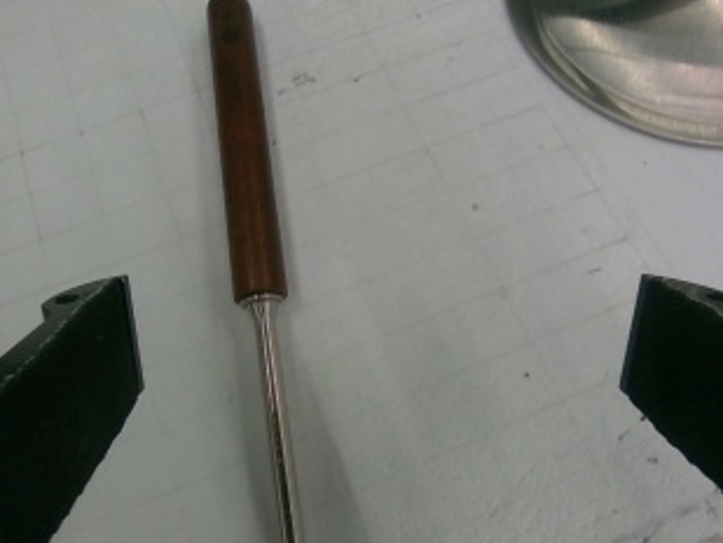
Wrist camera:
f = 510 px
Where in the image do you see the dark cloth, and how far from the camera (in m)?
no dark cloth in view

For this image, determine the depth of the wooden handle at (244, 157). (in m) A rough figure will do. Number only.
0.17

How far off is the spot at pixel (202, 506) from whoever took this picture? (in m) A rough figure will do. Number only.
0.15

